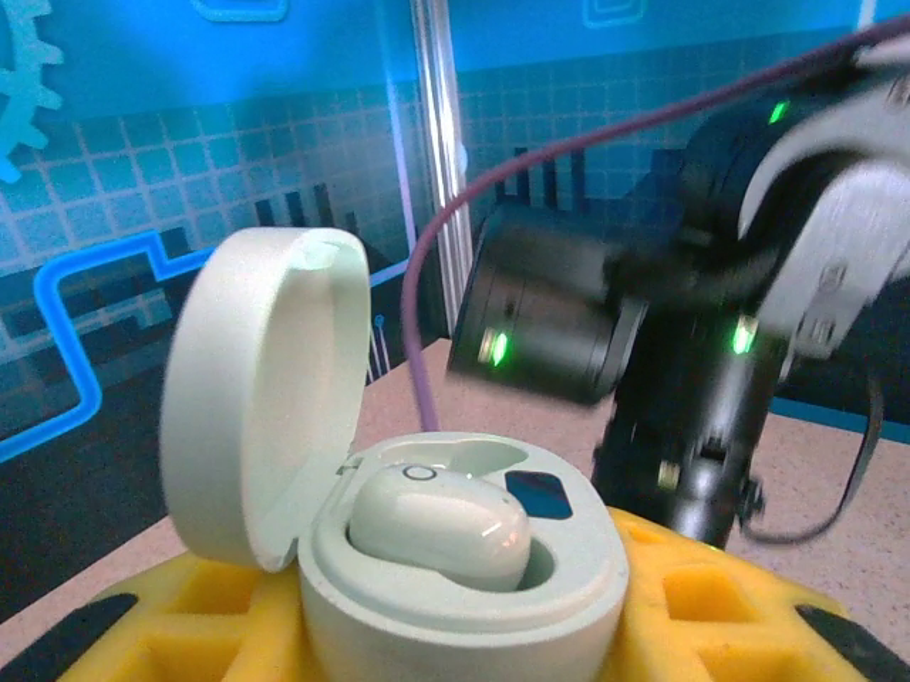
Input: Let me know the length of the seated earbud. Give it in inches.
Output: Approximately 0.8 inches.
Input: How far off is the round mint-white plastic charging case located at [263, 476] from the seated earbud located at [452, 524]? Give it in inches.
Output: Approximately 1.0 inches.
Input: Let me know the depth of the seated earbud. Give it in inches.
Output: Approximately 2.3 inches.
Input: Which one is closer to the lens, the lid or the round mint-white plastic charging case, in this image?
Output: The lid.
